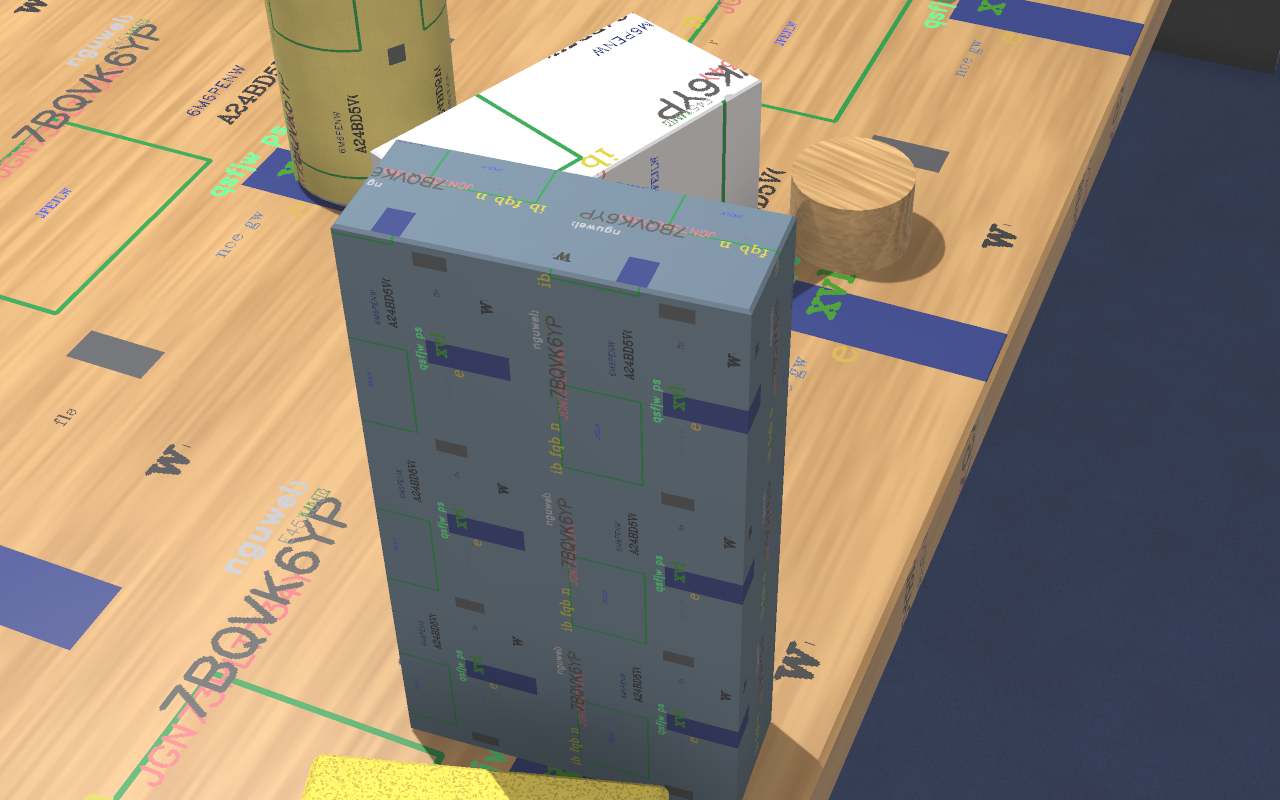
Which is closer: the spot at [699, 436], the cylinder near [852, 204]?
=> The spot at [699, 436].
depth of the spot at [471, 607]
Measure in centimetres.
=> 49.4 centimeters.
Say which is more distant from the camera: the box near [575, 459] or the spot at [841, 585].
=> The spot at [841, 585].
Work out whether the spot at [230, 422] or the spot at [331, 702] is the more distant one.
=> The spot at [230, 422].
Less than 20 centimeters from the camera: is that where the spot at [12, 502] is? Write 1 for yes and 0 for no.
=> 0
What's the distance from my viewpoint to the spot at [781, 387]? Measure in centimetres.
=> 44.5 centimeters.
What's the 3D distance the cylinder near [852, 204] to the box near [575, 459]? Measure in centimetres.
=> 26.3 centimeters.
